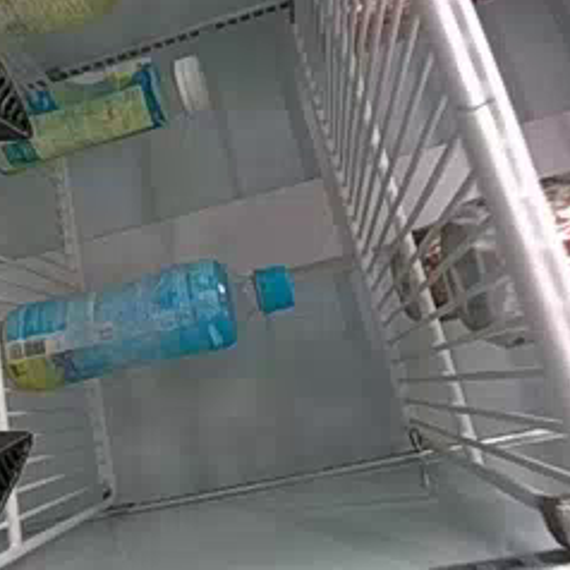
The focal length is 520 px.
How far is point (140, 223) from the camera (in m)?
0.562
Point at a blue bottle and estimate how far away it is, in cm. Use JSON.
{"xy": [164, 317], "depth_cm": 34.3}
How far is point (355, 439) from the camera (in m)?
0.474
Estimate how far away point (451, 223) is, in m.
0.225
